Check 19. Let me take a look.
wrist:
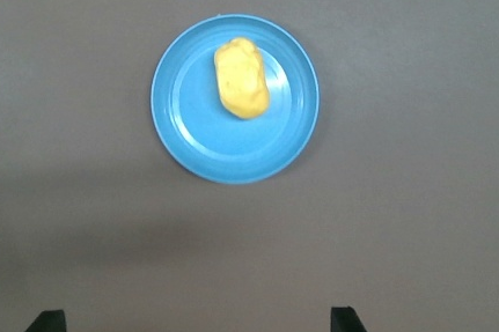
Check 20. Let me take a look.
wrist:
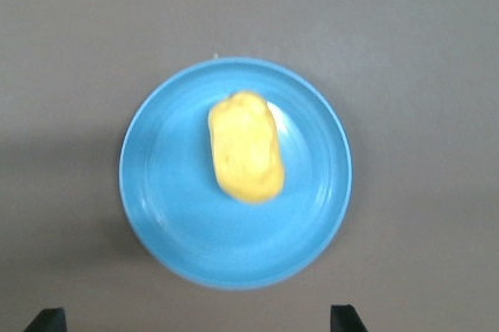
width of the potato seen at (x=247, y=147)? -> Around 5.5 cm
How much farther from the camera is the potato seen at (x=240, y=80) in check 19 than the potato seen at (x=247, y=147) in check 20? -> 14.6 cm
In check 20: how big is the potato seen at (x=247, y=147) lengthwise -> Around 9.2 cm
